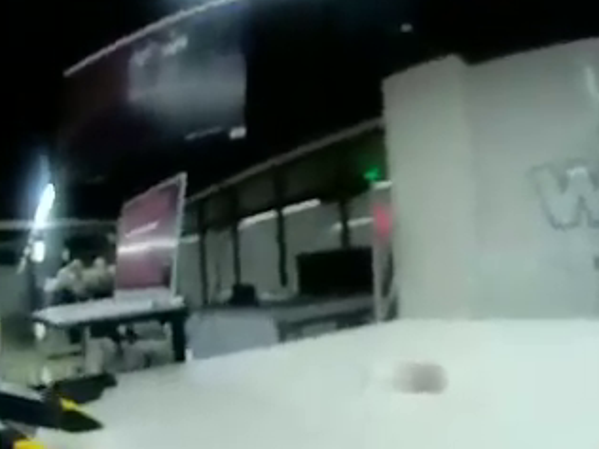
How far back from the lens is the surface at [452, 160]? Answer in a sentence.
Measured from the camera, the surface at [452, 160] is 2.78 meters away.
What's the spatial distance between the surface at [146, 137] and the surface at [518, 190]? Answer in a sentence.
The direct distance between the surface at [146, 137] and the surface at [518, 190] works out to 2.57 meters.
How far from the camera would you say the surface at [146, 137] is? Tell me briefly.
The scene depth at the surface at [146, 137] is 0.81 meters.
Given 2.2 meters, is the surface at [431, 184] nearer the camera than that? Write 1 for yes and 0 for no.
0
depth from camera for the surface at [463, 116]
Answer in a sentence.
The distance between the camera and the surface at [463, 116] comes out to 2.75 meters.
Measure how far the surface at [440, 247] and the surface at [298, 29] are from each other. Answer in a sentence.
Taking depth into account, the surface at [440, 247] and the surface at [298, 29] are 2.00 meters apart.
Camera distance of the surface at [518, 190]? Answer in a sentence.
The distance between the lens and the surface at [518, 190] is 2.57 meters.
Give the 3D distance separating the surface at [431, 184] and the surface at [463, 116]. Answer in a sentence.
The 3D distance between the surface at [431, 184] and the surface at [463, 116] comes to 0.58 meters.
